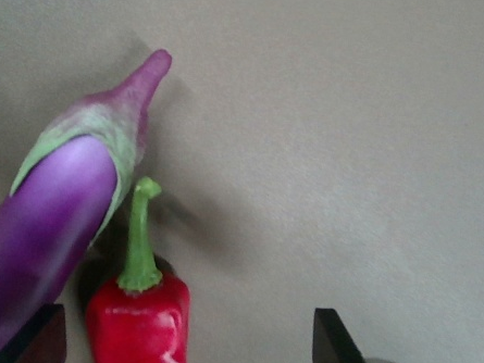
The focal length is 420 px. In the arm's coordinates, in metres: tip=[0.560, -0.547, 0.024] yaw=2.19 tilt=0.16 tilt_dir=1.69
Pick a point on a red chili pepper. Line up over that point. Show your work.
Red chili pepper: pixel (143, 353)
Going straight down, the gripper lands at: (189, 328)
Offset right in the image ≈ -0.018 m
Offset up in the image ≈ -0.007 m
Image right, in the arm's axes = (cos(yaw), sin(yaw)) = (cos(2.19), sin(2.19)) = (-0.580, 0.814)
Image up, in the arm's axes = (-sin(yaw), cos(yaw)) = (-0.814, -0.580)
Move = offset right × image right + offset up × image up = -0.018 × (-0.580, 0.814) + (-0.007) × (-0.814, -0.580) = (0.016, -0.011) m
Goal = tip + move = (0.560, -0.547) + (0.016, -0.011) = (0.576, -0.558) m
Distance to move = √(0.016² + (-0.011)²) = 0.019 m
Lined up already (within 0.02 m)? 0.019 < 0.02, so yes
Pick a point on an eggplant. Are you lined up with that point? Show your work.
Eggplant: pixel (29, 255)
Going straight down, the gripper lands at: (189, 328)
Offset right in the image ≈ -0.052 m
Offset up in the image ≈ 0.041 m
Image right, in the arm's axes = (cos(yaw), sin(yaw)) = (cos(2.19), sin(2.19)) = (-0.580, 0.814)
Image up, in the arm's axes = (-sin(yaw), cos(yaw)) = (-0.814, -0.580)
Move = offset right × image right + offset up × image up = -0.052 × (-0.580, 0.814) + 0.041 × (-0.814, -0.580) = (-0.003, -0.066) m
Goal = tip + move = (0.560, -0.547) + (-0.003, -0.066) = (0.557, -0.613) m
Distance to move = √((-0.003)² + (-0.066)²) = 0.066 m
Lined up (within 0.02 m)? 0.066 ≥ 0.02, so no
